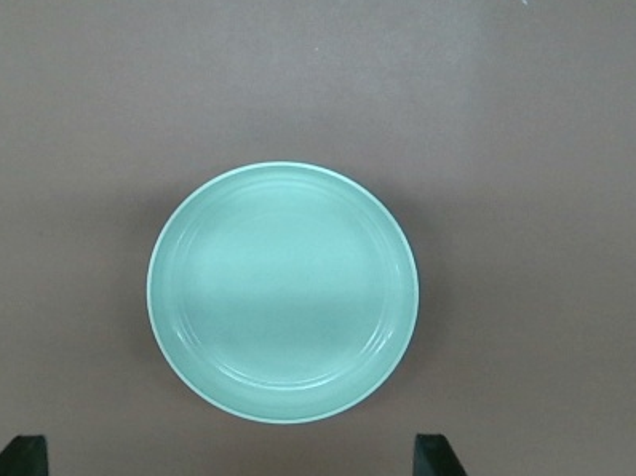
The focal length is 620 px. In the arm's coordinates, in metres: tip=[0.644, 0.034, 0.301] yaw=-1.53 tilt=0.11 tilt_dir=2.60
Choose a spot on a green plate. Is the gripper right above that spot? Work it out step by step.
Green plate: pixel (283, 286)
Where the gripper would land: (283, 222)
Offset right in the picture ≈ -0.001 m
Offset up in the picture ≈ -0.050 m
Picture right, in the arm's axes = (cos(yaw), sin(yaw)) = (cos(-1.53), sin(-1.53)) = (0.041, -0.999)
Picture up, in the arm's axes = (-sin(yaw), cos(yaw)) = (0.999, 0.041)
Move = offset right × picture right + offset up × picture up = -0.001 × (0.041, -0.999) + (-0.050) × (0.999, 0.041) = (-0.050, -0.001) m
New position = tip + move = (0.644, 0.034) + (-0.050, -0.001) = (0.594, 0.033) m
Distance to move = √((-0.050)² + (-0.001)²) = 0.050 m
Lined up (within 0.02 m)? 0.050 ≥ 0.02, so no
